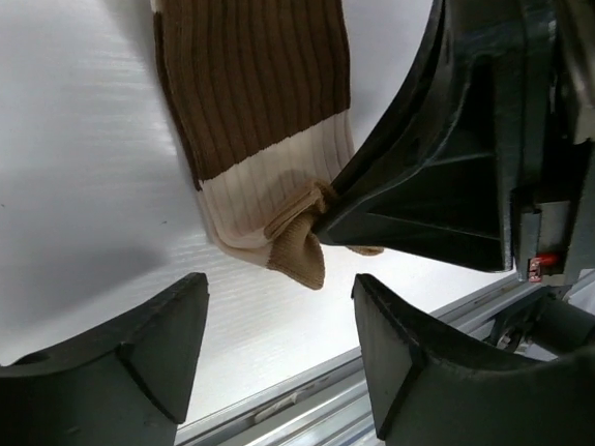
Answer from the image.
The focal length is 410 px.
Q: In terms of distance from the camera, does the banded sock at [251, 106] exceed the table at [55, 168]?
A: Yes
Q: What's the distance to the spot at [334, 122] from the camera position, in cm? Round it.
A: 18
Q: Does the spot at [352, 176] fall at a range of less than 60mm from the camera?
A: No
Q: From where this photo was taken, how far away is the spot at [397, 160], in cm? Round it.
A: 13
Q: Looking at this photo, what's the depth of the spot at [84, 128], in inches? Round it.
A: 5
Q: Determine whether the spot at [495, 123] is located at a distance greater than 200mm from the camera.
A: No
